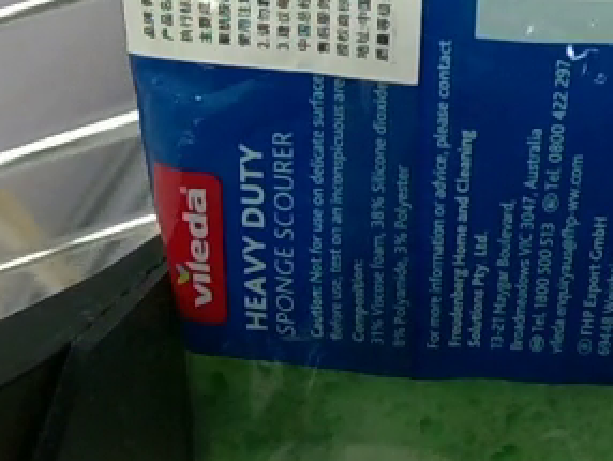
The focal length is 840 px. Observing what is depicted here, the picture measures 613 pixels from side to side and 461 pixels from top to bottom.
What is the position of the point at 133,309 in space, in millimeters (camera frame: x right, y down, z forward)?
(-20, 9, 106)

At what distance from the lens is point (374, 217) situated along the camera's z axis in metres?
0.104

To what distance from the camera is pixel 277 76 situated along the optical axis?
99 mm

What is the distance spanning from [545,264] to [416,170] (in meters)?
0.020

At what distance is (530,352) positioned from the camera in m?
0.109

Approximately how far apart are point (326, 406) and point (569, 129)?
52 mm

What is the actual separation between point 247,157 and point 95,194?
55.6 centimetres

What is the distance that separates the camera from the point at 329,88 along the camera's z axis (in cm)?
9.8

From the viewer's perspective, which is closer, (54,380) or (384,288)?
(54,380)

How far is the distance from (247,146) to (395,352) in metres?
0.034

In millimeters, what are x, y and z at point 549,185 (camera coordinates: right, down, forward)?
(29, -5, 97)

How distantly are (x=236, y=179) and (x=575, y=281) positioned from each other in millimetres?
44

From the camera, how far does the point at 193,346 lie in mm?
117

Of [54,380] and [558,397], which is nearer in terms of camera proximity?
[54,380]

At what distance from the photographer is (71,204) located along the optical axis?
2.022 feet

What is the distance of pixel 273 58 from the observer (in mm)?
99

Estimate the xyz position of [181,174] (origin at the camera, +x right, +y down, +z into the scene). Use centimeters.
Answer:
(-1.5, -0.7, 10.6)

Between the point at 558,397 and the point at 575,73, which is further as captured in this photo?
the point at 558,397

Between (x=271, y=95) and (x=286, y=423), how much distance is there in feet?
0.157

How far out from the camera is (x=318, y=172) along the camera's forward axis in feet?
0.338

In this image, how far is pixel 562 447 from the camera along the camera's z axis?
0.117 meters
